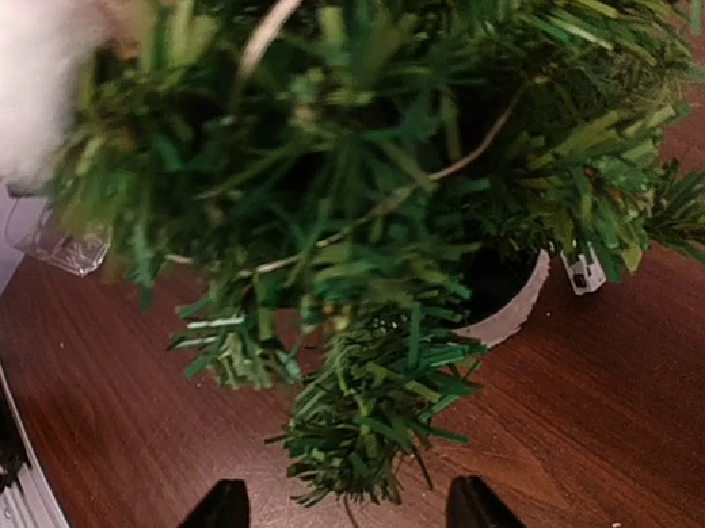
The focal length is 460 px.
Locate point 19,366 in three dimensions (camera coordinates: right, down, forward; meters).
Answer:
(-0.371, 0.116, 0.412)

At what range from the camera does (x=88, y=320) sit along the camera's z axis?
15.27 inches

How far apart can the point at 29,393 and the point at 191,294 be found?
24.2 centimetres

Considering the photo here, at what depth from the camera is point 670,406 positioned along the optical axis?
0.191 metres

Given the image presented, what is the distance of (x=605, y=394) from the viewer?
20.9 cm

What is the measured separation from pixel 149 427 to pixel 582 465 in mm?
292

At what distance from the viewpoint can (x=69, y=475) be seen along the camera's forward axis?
320 millimetres

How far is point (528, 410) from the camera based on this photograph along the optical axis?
0.222 metres

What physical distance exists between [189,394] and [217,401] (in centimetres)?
2.7

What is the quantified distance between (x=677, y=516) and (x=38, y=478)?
49.5 centimetres

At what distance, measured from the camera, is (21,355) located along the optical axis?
1.373 feet

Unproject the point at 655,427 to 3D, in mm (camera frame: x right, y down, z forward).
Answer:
(156, 84, 191)

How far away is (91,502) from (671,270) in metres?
0.446

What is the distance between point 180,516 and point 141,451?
0.063 m

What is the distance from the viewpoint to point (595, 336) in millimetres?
224

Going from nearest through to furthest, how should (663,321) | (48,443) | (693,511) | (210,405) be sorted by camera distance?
(693,511)
(663,321)
(210,405)
(48,443)

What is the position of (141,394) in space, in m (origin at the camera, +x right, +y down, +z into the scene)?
(-0.165, 0.103, 0.325)

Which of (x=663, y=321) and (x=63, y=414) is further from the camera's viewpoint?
(x=63, y=414)

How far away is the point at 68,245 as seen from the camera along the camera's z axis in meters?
0.382

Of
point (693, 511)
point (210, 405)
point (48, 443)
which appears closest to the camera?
point (693, 511)

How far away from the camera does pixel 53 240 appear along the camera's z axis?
0.368m

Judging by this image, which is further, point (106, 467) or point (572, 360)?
point (106, 467)

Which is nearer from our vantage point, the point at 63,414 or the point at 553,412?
the point at 553,412
